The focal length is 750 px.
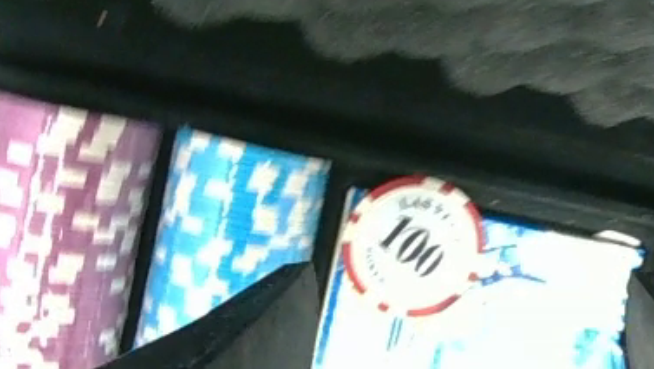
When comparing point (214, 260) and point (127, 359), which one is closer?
point (127, 359)

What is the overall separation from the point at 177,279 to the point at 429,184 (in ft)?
0.23

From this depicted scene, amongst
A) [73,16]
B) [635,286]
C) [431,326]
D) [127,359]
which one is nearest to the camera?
[127,359]

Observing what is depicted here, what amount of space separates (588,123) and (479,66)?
37 mm

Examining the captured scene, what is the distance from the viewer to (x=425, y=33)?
0.564 feet

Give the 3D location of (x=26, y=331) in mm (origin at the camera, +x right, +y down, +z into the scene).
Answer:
(-68, 34, 192)

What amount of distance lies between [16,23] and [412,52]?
0.298 feet

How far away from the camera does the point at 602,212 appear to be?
0.20 meters

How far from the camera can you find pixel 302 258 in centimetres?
20.4

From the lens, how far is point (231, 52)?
0.624ft

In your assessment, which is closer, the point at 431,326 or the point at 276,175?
the point at 276,175

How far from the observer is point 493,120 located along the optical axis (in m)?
0.19

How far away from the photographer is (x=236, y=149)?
0.19 metres

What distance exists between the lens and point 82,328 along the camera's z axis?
0.20 metres

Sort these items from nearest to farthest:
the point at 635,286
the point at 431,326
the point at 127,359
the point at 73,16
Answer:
the point at 127,359 → the point at 635,286 → the point at 73,16 → the point at 431,326

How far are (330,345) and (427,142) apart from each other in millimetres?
64

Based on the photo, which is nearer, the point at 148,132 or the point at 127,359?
the point at 127,359

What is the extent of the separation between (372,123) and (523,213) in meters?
0.05

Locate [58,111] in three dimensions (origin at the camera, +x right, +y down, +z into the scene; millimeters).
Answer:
(-59, -16, 185)

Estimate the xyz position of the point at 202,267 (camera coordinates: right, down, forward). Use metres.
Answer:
(-0.029, 0.020, 0.192)

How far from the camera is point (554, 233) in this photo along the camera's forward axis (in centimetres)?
21.2

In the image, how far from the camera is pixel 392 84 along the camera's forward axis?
192 millimetres

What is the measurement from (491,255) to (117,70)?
108 mm
